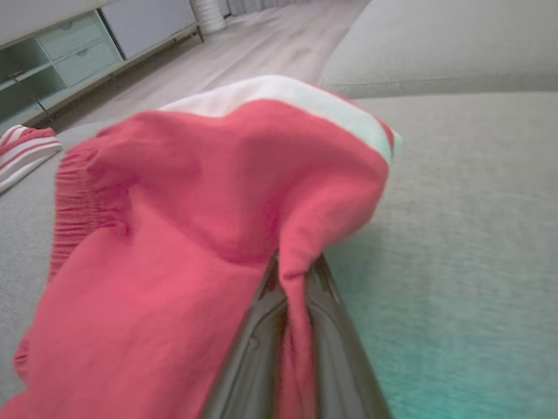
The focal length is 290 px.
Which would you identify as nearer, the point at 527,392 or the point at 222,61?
the point at 527,392

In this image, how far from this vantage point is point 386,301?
11.7 cm

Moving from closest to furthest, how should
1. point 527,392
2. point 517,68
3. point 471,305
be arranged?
point 527,392
point 471,305
point 517,68

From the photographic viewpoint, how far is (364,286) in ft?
0.409

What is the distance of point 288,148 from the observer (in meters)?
0.089

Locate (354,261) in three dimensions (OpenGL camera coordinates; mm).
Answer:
(37, -25, -135)

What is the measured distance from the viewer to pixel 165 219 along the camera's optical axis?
11.6 centimetres

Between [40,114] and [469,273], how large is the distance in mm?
2188

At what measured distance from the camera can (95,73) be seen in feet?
6.287

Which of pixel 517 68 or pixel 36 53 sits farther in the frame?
pixel 36 53

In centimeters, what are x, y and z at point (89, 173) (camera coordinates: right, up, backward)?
(-7.4, 1.4, -11.5)

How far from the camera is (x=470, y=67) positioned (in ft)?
1.214

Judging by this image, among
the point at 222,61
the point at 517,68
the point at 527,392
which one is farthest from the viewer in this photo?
the point at 222,61

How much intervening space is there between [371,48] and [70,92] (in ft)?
6.581

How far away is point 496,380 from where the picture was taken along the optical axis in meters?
0.087

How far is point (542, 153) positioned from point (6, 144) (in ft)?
1.683

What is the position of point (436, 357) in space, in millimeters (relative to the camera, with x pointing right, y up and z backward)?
(58, -54, -97)

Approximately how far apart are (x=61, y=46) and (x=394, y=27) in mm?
2000

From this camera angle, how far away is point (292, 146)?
0.089 meters

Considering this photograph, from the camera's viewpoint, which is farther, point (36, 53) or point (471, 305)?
point (36, 53)

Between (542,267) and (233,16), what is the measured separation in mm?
4159

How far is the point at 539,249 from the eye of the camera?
11.6 centimetres

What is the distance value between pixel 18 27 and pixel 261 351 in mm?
2574
